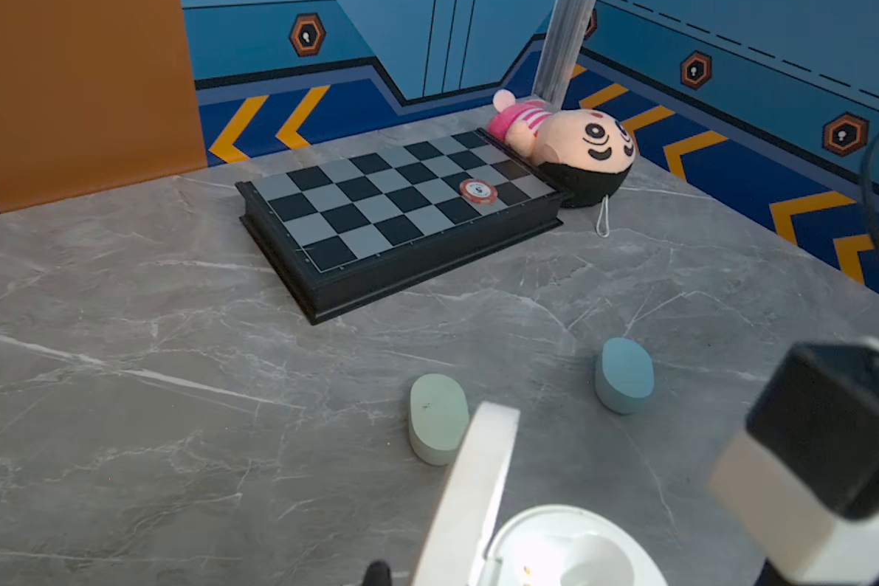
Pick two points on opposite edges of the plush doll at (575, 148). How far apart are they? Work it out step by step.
Physical size ≈ 15.1 cm
Edges: (527, 101), (616, 189)
Apparent size = √((616 - 527)² + (189 - 101)²) = 125 px
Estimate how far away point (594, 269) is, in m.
0.516
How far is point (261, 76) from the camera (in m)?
0.563
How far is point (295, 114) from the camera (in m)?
0.616
